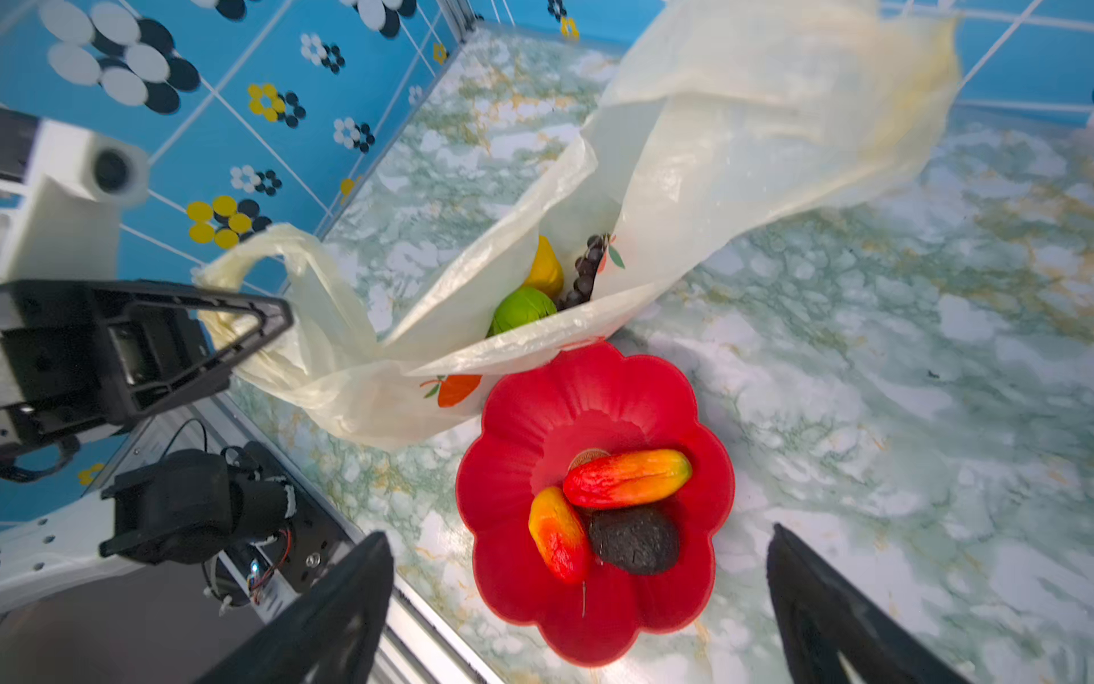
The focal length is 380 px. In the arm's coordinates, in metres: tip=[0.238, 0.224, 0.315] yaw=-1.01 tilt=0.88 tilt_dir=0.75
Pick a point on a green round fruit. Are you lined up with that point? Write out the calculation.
Green round fruit: at (526, 305)
Going straight down, the gripper lands at: (639, 515)
Gap right in the image ~ -0.095 m
Gap up in the image ~ 0.176 m
Image right, in the arm's axes = (cos(yaw), sin(yaw)) = (cos(-1.01), sin(-1.01)) = (0.532, -0.847)
Image up, in the arm's axes = (-sin(yaw), cos(yaw)) = (0.847, 0.532)
Move = gap right * image right + gap up * image up = -0.095 * (0.532, -0.847) + 0.176 * (0.847, 0.532) = (0.099, 0.174) m
Goal = tip + move = (0.238, 0.224) + (0.099, 0.174) = (0.337, 0.398) m
Length of the move = sqrt(0.099**2 + 0.174**2) = 0.200 m
Lined up (within 0.02 m)? 0.200 >= 0.02, so no
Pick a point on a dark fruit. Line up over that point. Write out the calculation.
Dark fruit: at (632, 535)
Going straight down, the gripper lands at: (639, 515)
Gap right in the image ~ -0.006 m
Gap up in the image ~ -0.014 m
Image right, in the arm's axes = (cos(yaw), sin(yaw)) = (cos(-1.01), sin(-1.01)) = (0.532, -0.847)
Image up, in the arm's axes = (-sin(yaw), cos(yaw)) = (0.847, 0.532)
Move = gap right * image right + gap up * image up = -0.006 * (0.532, -0.847) + (-0.014) * (0.847, 0.532) = (-0.015, -0.002) m
Goal = tip + move = (0.238, 0.224) + (-0.015, -0.002) = (0.223, 0.222) m
Length of the move = sqrt((-0.015)**2 + (-0.002)**2) = 0.015 m
Lined up already (within 0.02 m)? 0.015 < 0.02, so yes
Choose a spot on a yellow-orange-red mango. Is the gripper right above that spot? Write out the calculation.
Yellow-orange-red mango: at (621, 480)
Going straight down, the gripper lands at: (639, 515)
Gap right in the image ~ -0.015 m
Gap up in the image ~ 0.026 m
Image right, in the arm's axes = (cos(yaw), sin(yaw)) = (cos(-1.01), sin(-1.01)) = (0.532, -0.847)
Image up, in the arm's axes = (-sin(yaw), cos(yaw)) = (0.847, 0.532)
Move = gap right * image right + gap up * image up = -0.015 * (0.532, -0.847) + 0.026 * (0.847, 0.532) = (0.014, 0.027) m
Goal = tip + move = (0.238, 0.224) + (0.014, 0.027) = (0.252, 0.251) m
Length of the move = sqrt(0.014**2 + 0.027**2) = 0.030 m
Lined up (within 0.02 m)? 0.030 >= 0.02, so no
